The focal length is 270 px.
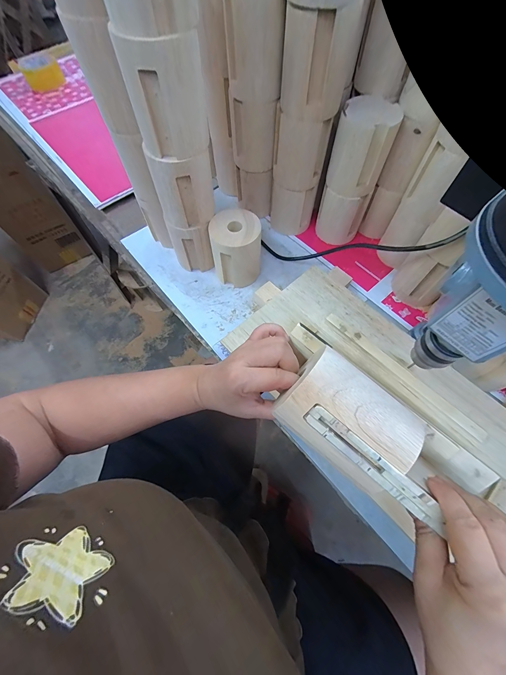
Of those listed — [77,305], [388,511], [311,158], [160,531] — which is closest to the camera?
[160,531]

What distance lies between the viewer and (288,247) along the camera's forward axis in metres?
0.529

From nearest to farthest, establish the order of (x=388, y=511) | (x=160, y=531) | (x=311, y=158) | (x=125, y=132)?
(x=160, y=531) → (x=388, y=511) → (x=125, y=132) → (x=311, y=158)

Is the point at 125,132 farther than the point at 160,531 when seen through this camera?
Yes

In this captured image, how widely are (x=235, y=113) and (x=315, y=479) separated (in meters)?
1.026

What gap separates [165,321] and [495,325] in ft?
4.006

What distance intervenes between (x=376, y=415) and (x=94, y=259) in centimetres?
163.5

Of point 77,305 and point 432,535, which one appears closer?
point 432,535

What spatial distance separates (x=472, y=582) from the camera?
0.167m

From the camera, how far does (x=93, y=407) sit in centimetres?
27.0

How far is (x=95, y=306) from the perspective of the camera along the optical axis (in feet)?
4.250

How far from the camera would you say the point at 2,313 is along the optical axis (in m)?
1.145

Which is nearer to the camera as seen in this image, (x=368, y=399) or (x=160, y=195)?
(x=368, y=399)

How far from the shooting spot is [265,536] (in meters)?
0.340

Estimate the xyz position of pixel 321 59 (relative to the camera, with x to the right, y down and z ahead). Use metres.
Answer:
(0.078, -0.316, 0.312)

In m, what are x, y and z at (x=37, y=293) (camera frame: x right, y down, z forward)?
(-0.996, -0.204, 1.269)

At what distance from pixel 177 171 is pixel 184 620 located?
1.354ft

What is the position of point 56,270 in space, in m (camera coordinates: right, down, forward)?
(-1.026, -0.347, 1.432)

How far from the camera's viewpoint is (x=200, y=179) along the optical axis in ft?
1.191

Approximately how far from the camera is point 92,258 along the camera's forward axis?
1.460 meters

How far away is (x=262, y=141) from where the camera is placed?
436mm

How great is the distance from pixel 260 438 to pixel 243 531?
663mm

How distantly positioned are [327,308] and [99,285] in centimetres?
128.7
